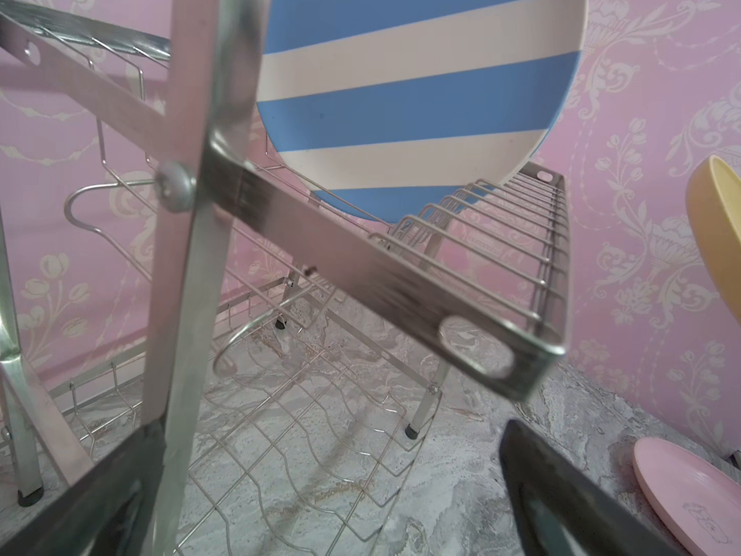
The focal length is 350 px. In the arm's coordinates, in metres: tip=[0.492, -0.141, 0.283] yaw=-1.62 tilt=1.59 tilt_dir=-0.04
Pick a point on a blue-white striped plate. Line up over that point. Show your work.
Blue-white striped plate: at (426, 35)
Going straight down, the gripper lands: below the picture
Offset right in the picture: about 0.031 m
Offset up in the picture: about 0.184 m
Picture right, in the arm's axes = (cos(yaw), sin(yaw)) = (cos(-1.62), sin(-1.62)) = (-0.049, -0.999)
Picture up, in the arm's axes = (-sin(yaw), cos(yaw)) = (0.999, -0.049)
Move = offset right * picture right + offset up * picture up = 0.031 * (-0.049, -0.999) + 0.184 * (0.999, -0.049) = (0.182, -0.040) m
New position = tip + move = (0.492, -0.141) + (0.182, -0.040) = (0.674, -0.181) m
Distance to move = sqrt(0.182^2 + (-0.040)^2) = 0.186 m
Lined up before moving (within 0.02 m)? 0.186 >= 0.02, so no
